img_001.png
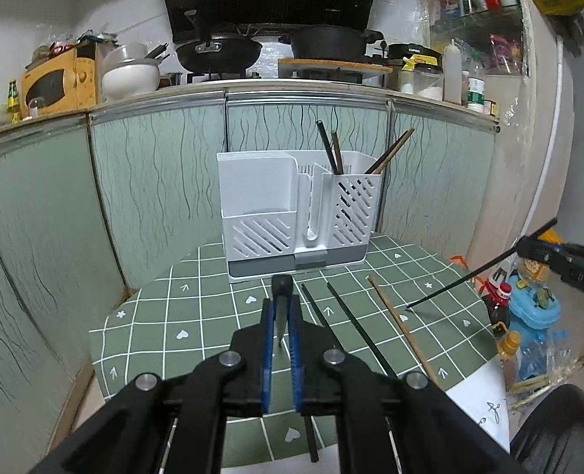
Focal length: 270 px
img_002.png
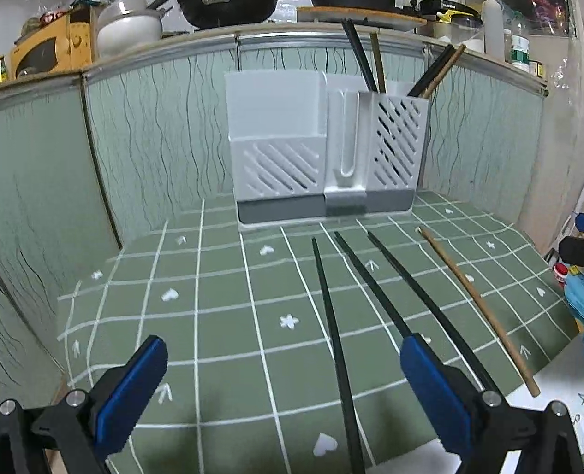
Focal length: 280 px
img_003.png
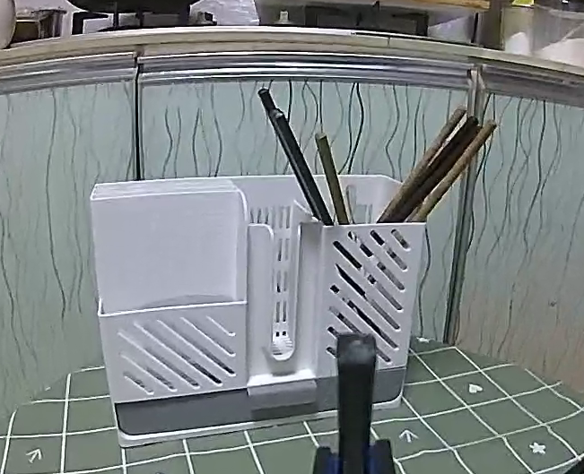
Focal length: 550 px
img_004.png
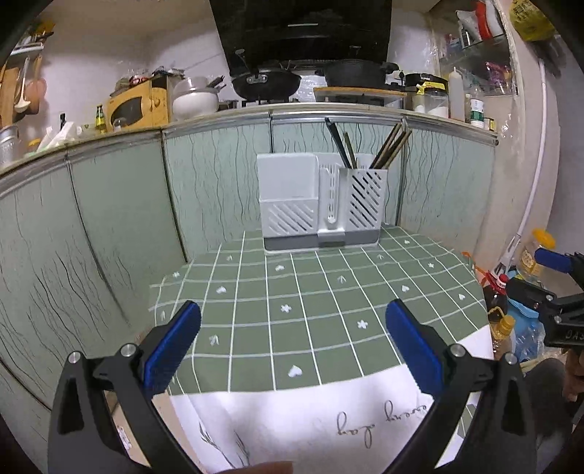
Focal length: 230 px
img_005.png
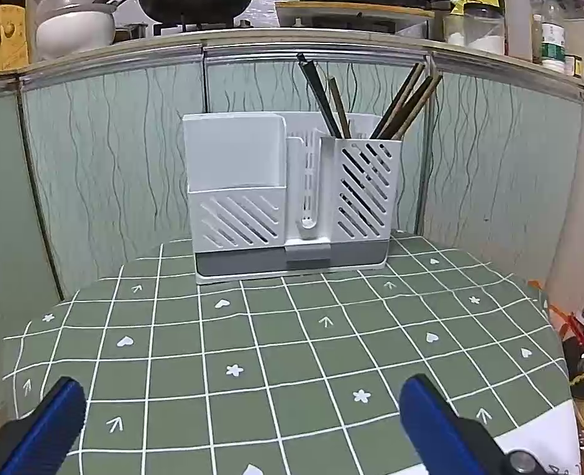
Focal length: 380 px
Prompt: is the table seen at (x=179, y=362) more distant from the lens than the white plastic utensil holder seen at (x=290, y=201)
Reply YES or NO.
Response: NO

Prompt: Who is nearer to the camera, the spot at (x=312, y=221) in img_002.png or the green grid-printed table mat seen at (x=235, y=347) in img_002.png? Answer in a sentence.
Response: In the depth comparison of the spot at (x=312, y=221) in img_002.png and the green grid-printed table mat seen at (x=235, y=347) in img_002.png, the closer one is the green grid-printed table mat seen at (x=235, y=347) in img_002.png.

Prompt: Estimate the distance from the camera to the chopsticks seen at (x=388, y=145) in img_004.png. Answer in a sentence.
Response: As far as I can tell, the chopsticks seen at (x=388, y=145) in img_004.png is 36.5 centimetres from the camera.

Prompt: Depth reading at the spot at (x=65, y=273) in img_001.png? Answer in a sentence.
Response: The spot at (x=65, y=273) in img_001.png sits 53.4 centimetres from the camera.

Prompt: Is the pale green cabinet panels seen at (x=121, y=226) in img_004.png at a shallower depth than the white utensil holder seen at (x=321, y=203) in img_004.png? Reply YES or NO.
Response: NO

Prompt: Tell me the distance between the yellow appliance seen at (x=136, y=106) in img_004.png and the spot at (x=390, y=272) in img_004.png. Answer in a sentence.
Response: The 3D distance between the yellow appliance seen at (x=136, y=106) in img_004.png and the spot at (x=390, y=272) in img_004.png comes to 128.3 centimetres.

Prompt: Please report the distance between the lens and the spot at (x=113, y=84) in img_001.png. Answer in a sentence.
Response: In camera coordinates, the spot at (x=113, y=84) in img_001.png has a depth of 54.4 centimetres.

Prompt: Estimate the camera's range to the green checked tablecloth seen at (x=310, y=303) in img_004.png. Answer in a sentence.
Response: The distance between the lens and the green checked tablecloth seen at (x=310, y=303) in img_004.png is 31.5 centimetres.

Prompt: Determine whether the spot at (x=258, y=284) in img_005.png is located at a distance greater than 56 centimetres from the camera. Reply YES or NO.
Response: NO

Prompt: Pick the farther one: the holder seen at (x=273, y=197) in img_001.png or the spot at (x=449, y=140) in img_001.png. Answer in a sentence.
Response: Between the holder seen at (x=273, y=197) in img_001.png and the spot at (x=449, y=140) in img_001.png, the object deeper in the scene is the spot at (x=449, y=140) in img_001.png.

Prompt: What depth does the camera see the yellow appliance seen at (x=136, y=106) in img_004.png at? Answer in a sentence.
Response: The estimated depth of the yellow appliance seen at (x=136, y=106) in img_004.png from the camera is 78.0 centimetres.

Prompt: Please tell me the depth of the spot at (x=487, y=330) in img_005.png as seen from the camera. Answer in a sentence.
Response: The image puts the spot at (x=487, y=330) in img_005.png at a depth of 36.5 centimetres.

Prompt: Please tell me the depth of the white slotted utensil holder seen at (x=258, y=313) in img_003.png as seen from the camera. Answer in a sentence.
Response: Seen from the camera, the white slotted utensil holder seen at (x=258, y=313) in img_003.png lies at a depth of 39.4 centimetres.

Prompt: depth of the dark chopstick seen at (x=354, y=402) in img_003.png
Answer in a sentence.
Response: Along the camera's viewing axis, the dark chopstick seen at (x=354, y=402) in img_003.png is 9.7 centimetres out.

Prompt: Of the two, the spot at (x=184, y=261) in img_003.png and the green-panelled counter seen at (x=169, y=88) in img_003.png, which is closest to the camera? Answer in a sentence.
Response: Out of the spot at (x=184, y=261) in img_003.png and the green-panelled counter seen at (x=169, y=88) in img_003.png, closest to the camera is the spot at (x=184, y=261) in img_003.png.

